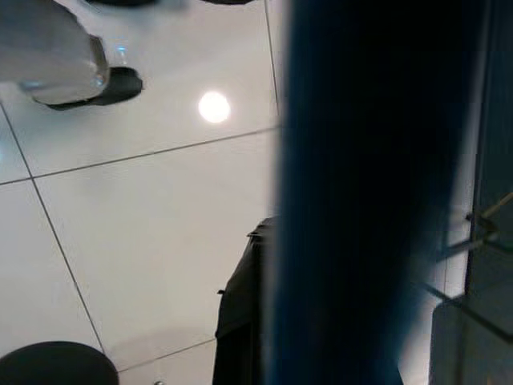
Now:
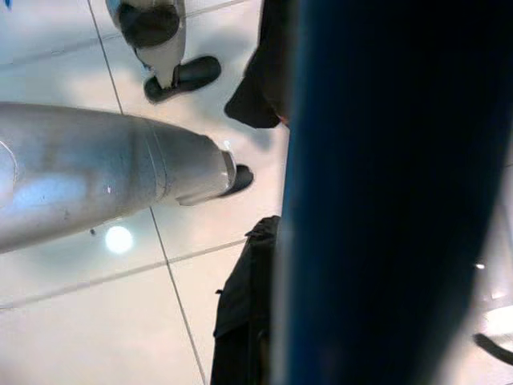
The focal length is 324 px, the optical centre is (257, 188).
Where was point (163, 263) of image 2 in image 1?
[27, 178]
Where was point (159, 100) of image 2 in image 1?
out of view
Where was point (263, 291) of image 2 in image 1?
on the gripper
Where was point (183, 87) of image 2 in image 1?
out of view
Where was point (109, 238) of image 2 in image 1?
out of view
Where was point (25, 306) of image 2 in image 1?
out of view
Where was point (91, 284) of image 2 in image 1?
out of view
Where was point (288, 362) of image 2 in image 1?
on the gripper
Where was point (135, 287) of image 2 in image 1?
out of view
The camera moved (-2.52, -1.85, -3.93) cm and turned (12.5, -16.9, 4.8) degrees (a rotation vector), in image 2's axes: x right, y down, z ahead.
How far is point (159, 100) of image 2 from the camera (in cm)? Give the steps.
Same point in image 1: out of view, so can't triangulate
Estimated depth ≈ 68.7 cm
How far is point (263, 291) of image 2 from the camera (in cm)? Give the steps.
Same point in image 1: it moves with the camera, so can't triangulate
Estimated depth ≈ 7.7 cm
